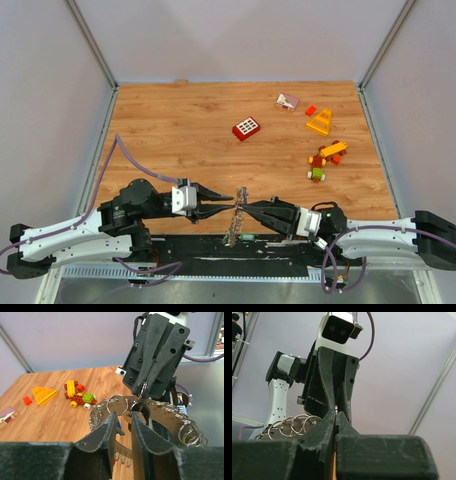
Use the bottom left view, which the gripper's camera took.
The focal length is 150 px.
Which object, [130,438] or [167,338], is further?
[130,438]

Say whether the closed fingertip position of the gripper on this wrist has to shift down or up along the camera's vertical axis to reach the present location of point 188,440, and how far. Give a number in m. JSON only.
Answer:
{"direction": "down", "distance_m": 0.031}

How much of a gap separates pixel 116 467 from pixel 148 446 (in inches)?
15.62

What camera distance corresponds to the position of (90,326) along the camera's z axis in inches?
28.53

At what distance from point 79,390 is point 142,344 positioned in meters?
0.517

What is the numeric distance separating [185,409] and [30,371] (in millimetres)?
906

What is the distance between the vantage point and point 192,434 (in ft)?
0.519

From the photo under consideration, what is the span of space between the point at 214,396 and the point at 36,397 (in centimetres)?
74.0

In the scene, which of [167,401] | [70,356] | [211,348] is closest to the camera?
[167,401]

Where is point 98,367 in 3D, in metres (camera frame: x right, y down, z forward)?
(-0.072, -0.151, 0.814)

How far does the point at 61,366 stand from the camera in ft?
3.016

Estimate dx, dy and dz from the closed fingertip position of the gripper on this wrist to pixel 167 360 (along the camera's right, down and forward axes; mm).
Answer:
(53, -61, 23)

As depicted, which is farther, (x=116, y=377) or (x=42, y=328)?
(x=42, y=328)

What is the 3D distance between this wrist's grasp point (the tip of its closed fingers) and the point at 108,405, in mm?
37

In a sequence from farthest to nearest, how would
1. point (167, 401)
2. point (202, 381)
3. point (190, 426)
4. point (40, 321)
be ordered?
point (40, 321), point (202, 381), point (167, 401), point (190, 426)

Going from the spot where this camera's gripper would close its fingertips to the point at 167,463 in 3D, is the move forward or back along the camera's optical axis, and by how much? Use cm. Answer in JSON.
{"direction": "back", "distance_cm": 11.5}

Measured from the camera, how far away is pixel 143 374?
155 mm

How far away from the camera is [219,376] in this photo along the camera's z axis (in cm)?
58.4

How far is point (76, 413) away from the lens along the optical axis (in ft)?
1.987

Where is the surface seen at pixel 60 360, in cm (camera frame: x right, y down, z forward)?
(-29.2, -20.3, 89.1)

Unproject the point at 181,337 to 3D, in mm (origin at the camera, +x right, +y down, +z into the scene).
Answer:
(88, -73, 183)

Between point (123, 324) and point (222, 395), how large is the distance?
509 millimetres

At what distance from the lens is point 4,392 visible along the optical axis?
81.8cm

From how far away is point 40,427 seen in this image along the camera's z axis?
0.594 metres

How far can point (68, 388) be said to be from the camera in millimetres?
685

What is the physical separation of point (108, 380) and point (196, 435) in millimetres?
581

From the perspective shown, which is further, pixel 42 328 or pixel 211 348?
pixel 42 328
